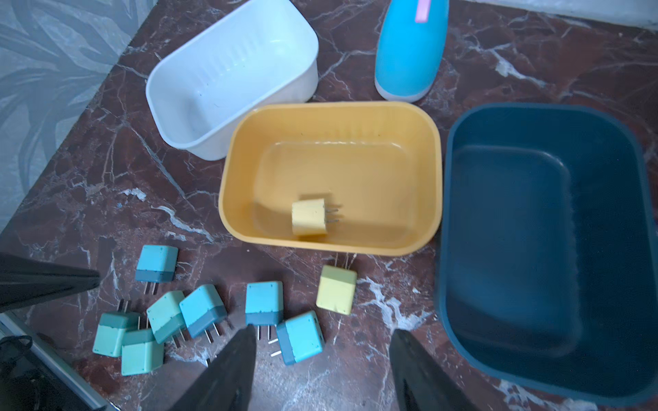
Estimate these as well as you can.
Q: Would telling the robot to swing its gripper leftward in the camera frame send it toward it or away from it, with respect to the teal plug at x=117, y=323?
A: Toward it.
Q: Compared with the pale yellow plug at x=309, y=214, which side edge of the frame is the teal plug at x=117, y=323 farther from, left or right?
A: Right.
